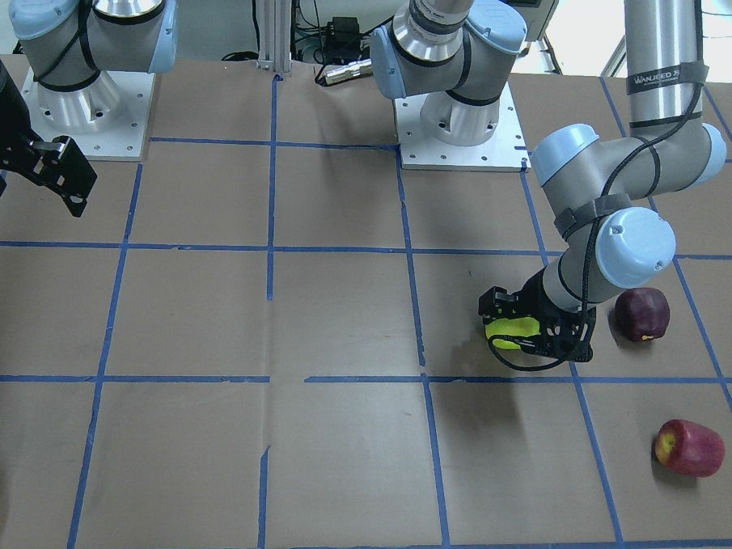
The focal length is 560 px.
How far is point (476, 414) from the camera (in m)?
0.84
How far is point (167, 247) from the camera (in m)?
0.96
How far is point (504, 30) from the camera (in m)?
0.92
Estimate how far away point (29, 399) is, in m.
0.82
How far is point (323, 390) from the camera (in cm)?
84.5
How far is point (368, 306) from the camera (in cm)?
92.0
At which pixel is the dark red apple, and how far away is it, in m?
(641, 313), 0.871 m
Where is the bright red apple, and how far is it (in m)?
(688, 447), 0.762 m
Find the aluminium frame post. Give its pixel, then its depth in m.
(274, 14), 1.090 m
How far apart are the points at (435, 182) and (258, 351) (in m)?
0.47
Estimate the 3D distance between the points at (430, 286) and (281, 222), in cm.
28.3
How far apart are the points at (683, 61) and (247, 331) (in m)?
0.66
